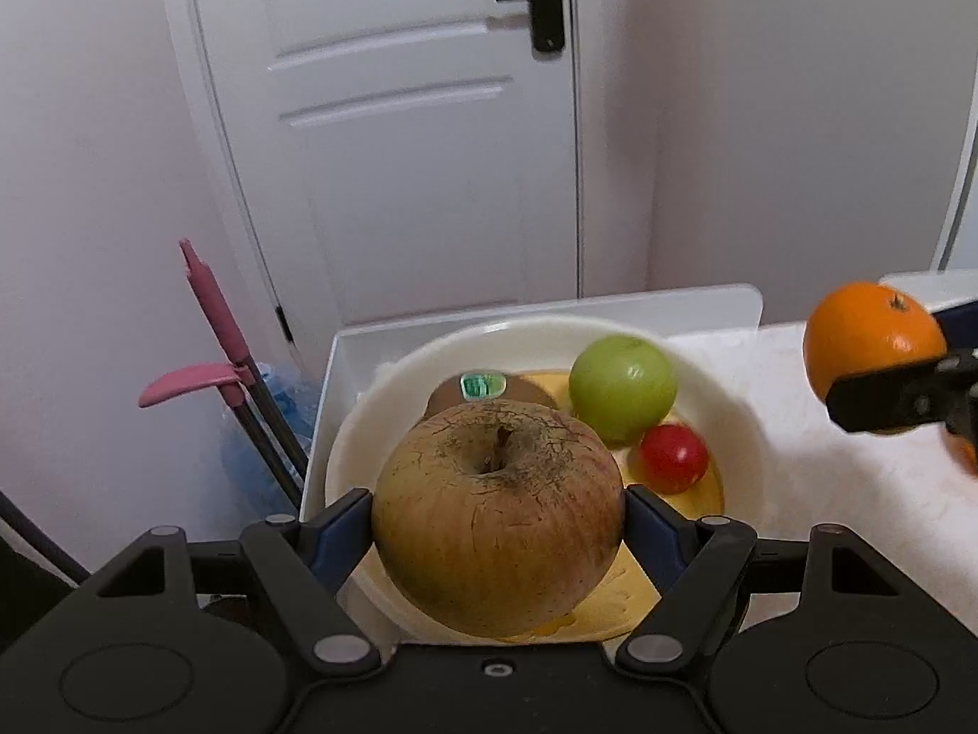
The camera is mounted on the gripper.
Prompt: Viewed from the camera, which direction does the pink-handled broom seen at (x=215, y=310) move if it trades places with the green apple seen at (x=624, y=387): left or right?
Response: right

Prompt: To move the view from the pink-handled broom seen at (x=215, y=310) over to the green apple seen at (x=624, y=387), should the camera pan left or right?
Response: right

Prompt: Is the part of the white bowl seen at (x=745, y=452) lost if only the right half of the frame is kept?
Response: no

